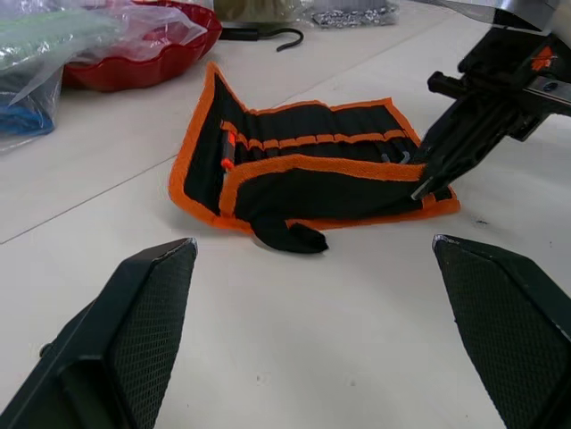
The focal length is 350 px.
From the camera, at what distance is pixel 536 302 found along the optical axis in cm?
6.3

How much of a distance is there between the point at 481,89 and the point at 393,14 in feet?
1.507

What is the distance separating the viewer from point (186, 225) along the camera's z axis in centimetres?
24.2

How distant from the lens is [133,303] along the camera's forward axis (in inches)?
2.49

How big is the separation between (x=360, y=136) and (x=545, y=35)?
0.477 feet

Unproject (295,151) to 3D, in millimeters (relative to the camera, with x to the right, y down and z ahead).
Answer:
(9, -49, 286)

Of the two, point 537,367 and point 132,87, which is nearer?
point 537,367

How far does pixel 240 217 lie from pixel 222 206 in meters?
0.014

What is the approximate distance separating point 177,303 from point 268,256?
137mm

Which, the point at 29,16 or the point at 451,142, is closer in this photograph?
the point at 451,142

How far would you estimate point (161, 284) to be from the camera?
75 millimetres

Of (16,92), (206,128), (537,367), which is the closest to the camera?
(537,367)

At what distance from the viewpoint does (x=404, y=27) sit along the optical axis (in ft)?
1.857

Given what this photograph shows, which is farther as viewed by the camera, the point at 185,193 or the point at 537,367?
the point at 185,193

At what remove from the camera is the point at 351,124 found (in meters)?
0.322

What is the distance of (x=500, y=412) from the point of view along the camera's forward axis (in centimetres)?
7.3

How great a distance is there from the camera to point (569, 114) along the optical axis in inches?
6.98

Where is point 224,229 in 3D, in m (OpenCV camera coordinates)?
(-0.041, 0.011, 0.239)

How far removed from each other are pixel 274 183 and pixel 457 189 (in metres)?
0.147

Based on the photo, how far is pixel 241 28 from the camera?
1.678ft

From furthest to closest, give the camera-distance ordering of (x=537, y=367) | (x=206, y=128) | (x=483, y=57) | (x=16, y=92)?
(x=16, y=92) > (x=206, y=128) > (x=483, y=57) > (x=537, y=367)

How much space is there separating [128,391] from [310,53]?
1.623 ft

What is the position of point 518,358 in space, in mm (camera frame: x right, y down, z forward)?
(45, 28, 67)
